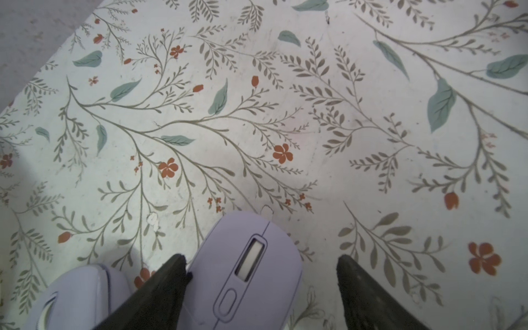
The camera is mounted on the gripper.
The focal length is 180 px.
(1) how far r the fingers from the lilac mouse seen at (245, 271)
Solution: Roughly 9 mm
